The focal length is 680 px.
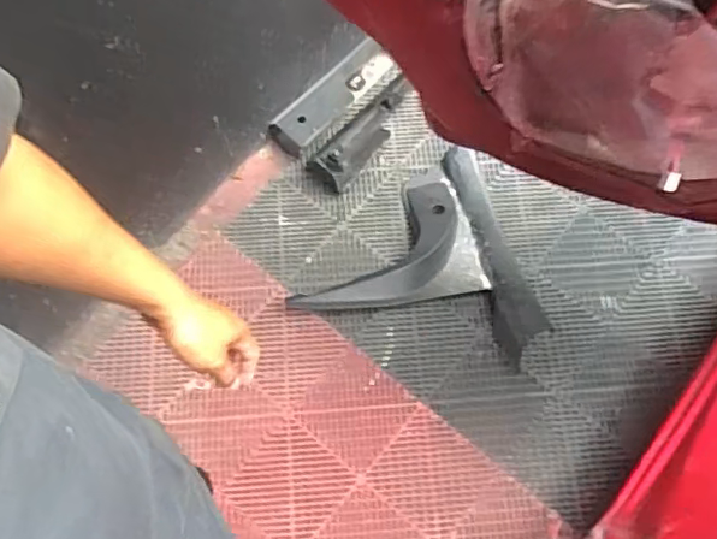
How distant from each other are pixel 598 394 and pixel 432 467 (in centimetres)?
39.6

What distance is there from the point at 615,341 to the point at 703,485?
0.556 m

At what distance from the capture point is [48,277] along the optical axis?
0.547 m

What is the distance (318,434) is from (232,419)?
184 mm

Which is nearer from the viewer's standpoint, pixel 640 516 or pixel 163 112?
pixel 640 516

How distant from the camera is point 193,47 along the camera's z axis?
129.1cm

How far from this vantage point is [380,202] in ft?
5.388

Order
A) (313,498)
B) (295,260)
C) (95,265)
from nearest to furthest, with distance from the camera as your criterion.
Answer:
(95,265), (313,498), (295,260)

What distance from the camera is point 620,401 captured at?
145.6cm

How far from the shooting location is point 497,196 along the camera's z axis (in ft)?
5.359

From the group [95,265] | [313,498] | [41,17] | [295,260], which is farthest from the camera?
[295,260]

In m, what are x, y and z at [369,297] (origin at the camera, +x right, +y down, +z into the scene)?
(0.025, 0.061, 1.467)

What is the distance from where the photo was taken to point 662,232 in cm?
160.5

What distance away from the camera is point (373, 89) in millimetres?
1803

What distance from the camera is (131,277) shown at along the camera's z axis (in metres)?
0.585

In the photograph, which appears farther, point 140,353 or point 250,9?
point 140,353

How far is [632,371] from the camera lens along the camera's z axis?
1486mm

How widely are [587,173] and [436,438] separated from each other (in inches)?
25.09

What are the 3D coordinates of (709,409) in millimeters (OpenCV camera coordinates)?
(582, 232, 1126)

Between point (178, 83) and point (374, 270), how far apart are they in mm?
581

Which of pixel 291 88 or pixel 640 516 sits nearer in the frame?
pixel 640 516

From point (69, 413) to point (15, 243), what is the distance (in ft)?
0.508

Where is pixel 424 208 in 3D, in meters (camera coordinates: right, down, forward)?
(0.154, -0.143, 1.597)
